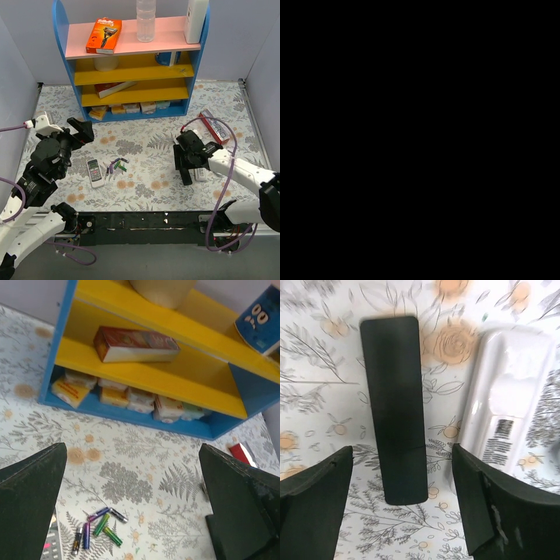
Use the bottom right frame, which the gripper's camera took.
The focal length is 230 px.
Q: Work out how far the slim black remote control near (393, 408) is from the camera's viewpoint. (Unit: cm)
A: About 17.2 cm.
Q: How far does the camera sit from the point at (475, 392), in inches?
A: About 6.4 in.
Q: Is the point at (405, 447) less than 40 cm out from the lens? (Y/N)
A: Y.
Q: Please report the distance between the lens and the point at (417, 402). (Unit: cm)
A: About 17.2 cm.
